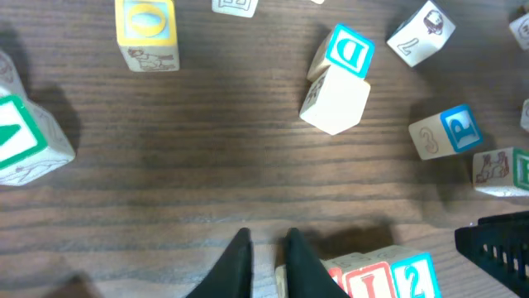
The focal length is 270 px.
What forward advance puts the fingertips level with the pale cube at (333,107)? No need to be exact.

0.09 metres

